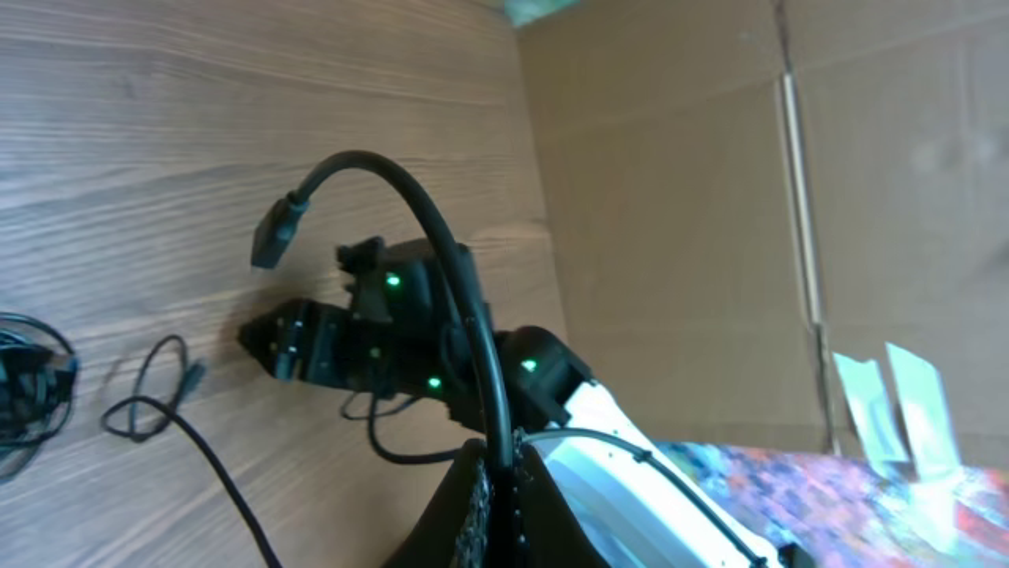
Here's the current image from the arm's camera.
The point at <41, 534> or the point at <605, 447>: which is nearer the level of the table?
the point at <41, 534>
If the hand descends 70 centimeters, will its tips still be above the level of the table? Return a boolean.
false
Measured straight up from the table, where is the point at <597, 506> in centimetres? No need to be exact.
34 centimeters
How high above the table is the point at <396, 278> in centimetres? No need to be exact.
22 centimeters
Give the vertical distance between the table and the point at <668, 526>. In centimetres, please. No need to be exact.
38 centimeters
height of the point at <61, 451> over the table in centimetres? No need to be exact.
0 centimeters
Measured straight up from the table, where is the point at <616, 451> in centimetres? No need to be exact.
35 centimeters
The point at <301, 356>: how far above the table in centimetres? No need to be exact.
12 centimeters
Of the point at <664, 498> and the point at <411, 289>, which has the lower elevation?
the point at <411, 289>
